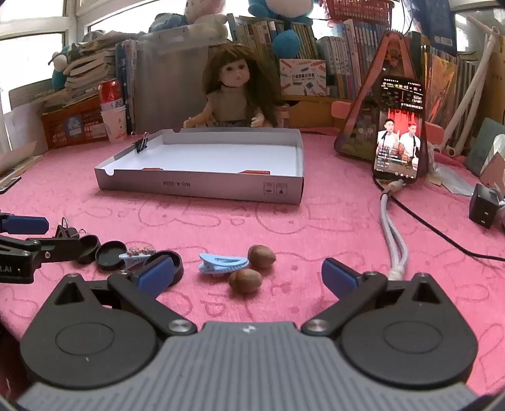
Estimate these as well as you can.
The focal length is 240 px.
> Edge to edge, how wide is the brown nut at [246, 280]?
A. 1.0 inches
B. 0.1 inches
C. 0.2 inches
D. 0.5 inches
A
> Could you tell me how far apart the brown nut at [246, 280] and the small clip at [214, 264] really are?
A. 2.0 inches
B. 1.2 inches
B
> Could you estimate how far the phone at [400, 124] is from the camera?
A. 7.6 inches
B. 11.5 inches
B
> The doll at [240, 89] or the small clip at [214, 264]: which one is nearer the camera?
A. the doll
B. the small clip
B
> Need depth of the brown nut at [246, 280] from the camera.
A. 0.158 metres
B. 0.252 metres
A
